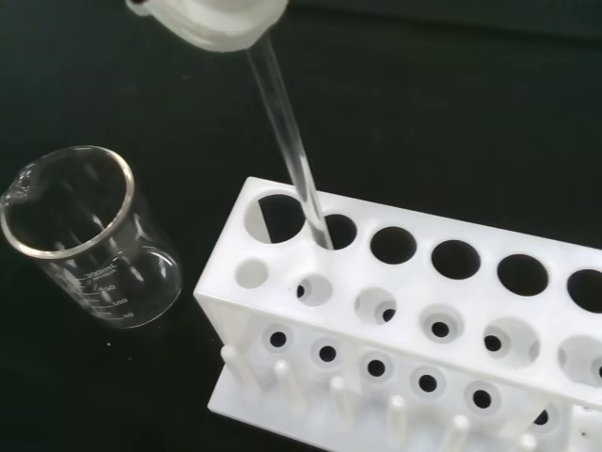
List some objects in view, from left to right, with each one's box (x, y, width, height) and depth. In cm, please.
clear glass beaker: [0, 146, 182, 182], 32.8 cm
white test tube rack: [195, 178, 407, 274], 24.1 cm

